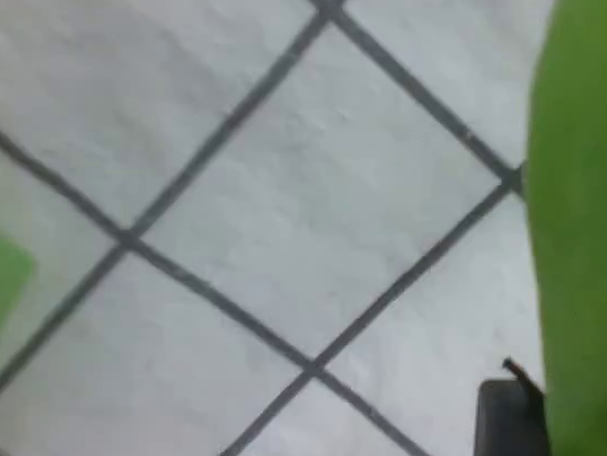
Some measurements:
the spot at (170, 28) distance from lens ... 15.0 centimetres.
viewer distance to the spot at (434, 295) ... 17.5 centimetres.
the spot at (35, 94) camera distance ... 15.6 centimetres.
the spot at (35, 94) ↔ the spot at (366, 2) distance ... 5.2 centimetres.
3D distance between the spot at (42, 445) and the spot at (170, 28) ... 8.2 centimetres.
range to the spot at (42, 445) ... 18.6 centimetres.
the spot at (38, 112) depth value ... 15.7 centimetres.
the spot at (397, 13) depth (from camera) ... 15.1 centimetres.
